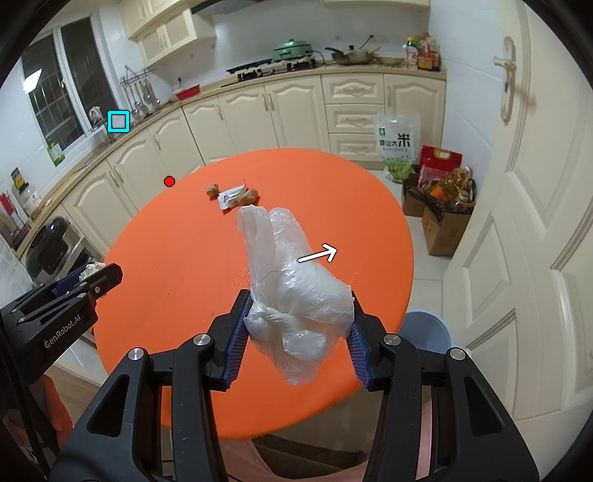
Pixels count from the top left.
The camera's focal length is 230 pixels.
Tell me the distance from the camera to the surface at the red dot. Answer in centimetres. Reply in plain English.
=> Approximately 168 cm.
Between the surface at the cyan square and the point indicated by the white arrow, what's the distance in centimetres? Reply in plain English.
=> Around 238 cm.
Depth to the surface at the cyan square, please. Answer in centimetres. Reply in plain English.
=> That's 148 cm.
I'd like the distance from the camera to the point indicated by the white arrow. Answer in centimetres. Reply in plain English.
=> 28 cm or so.
